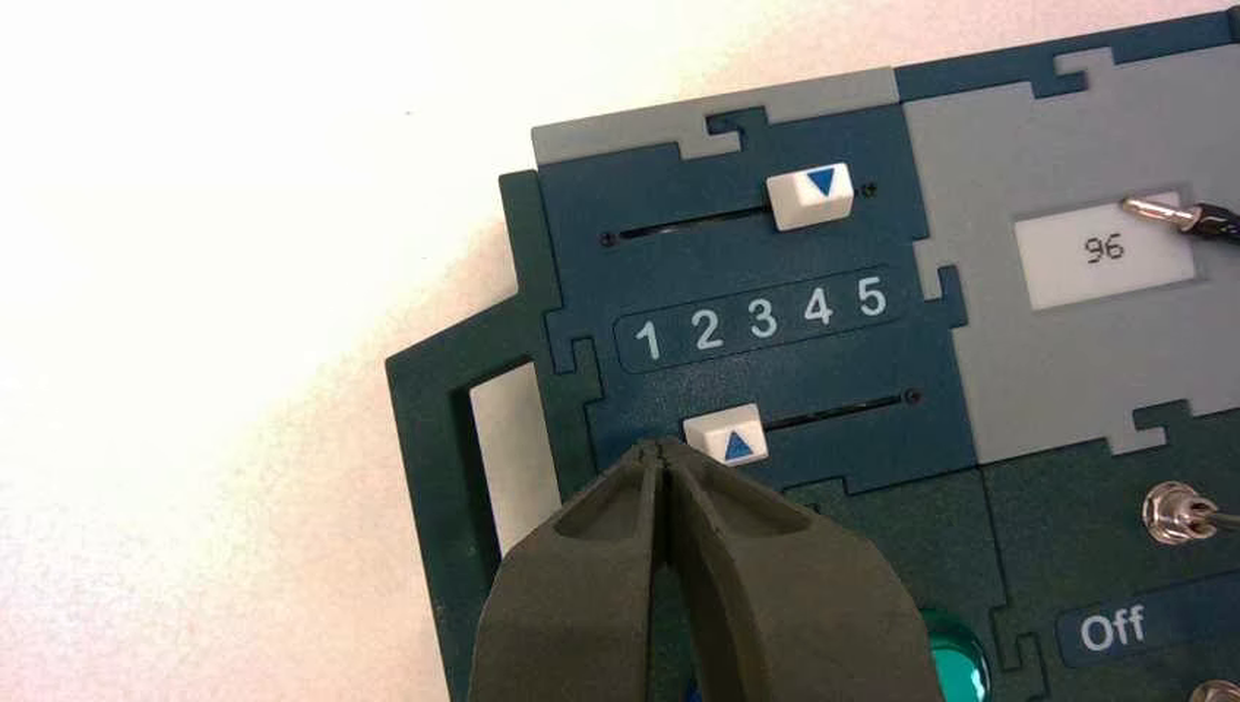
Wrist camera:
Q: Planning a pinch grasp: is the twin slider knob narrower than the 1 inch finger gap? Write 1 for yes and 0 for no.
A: 1
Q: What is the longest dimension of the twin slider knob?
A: 0.8 inches
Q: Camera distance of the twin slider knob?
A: 6.0 inches
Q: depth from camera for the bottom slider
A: 5.8 inches
